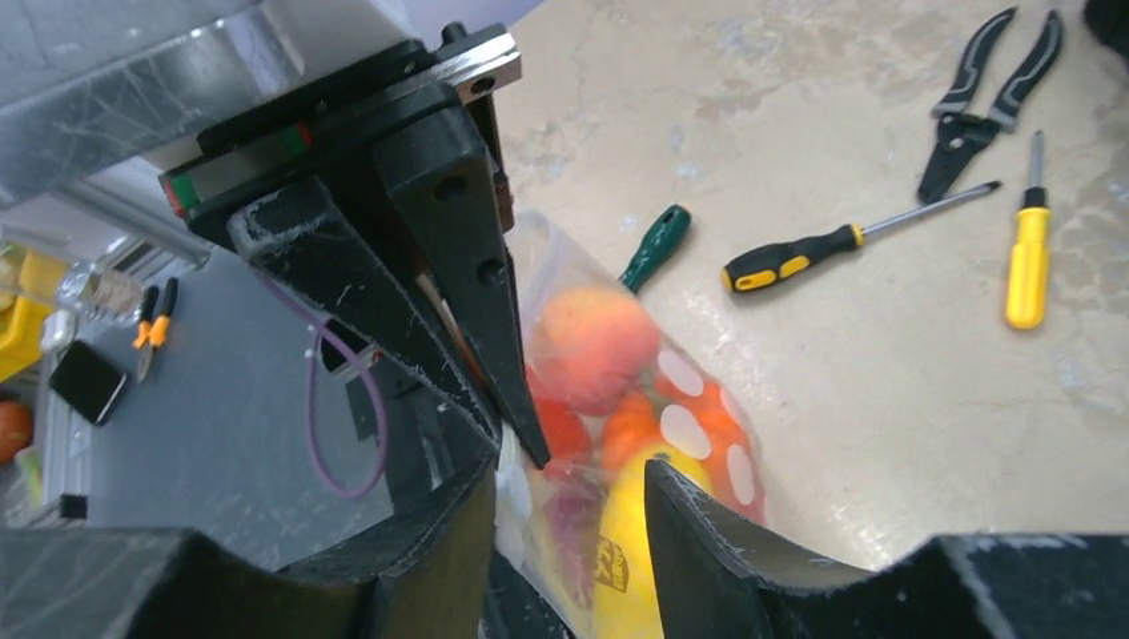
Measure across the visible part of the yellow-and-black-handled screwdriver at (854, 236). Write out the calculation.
Real size ≈ 19.9 cm
Edge pixels: (723, 280), (994, 190)
Size in the image = sqrt((994 - 723)^2 + (280 - 190)^2) = 286 px
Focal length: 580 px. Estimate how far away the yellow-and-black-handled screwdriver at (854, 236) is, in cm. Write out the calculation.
Distance from the camera = focal length * real size / size in the image = 580 * 19.9 / 286 = 40.4 cm
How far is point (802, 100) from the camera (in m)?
0.493
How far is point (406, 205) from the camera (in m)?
0.122
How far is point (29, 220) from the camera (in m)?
0.687
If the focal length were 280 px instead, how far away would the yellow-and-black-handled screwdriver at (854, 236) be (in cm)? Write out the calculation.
Distance from the camera = focal length * real size / size in the image = 280 * 19.9 / 286 = 19.5 cm
